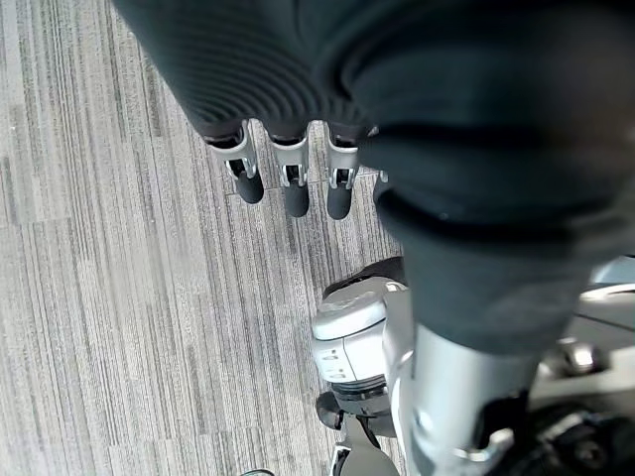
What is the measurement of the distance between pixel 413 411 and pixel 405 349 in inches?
3.81

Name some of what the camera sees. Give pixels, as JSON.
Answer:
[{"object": "floor", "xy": [109, 298]}]

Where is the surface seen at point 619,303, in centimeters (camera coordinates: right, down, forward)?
(14.3, 2.4, 15.1)

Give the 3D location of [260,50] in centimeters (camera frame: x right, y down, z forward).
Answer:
(-1.2, -3.9, 6.0)

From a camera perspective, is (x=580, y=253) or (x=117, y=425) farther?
(x=117, y=425)

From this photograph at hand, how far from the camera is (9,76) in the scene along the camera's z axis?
59.5 centimetres

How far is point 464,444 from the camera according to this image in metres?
0.104

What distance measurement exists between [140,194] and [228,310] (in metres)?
0.273

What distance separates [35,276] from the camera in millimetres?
595

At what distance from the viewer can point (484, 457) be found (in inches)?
4.09

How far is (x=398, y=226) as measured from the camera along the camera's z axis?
7.3 centimetres

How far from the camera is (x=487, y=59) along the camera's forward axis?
0.139 feet

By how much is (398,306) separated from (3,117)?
2.712 feet

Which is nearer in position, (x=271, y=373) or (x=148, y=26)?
(x=148, y=26)

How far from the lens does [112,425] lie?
59.3cm

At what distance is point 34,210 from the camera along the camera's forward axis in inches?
23.41

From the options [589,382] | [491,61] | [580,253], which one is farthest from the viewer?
[589,382]

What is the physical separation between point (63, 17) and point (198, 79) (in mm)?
807
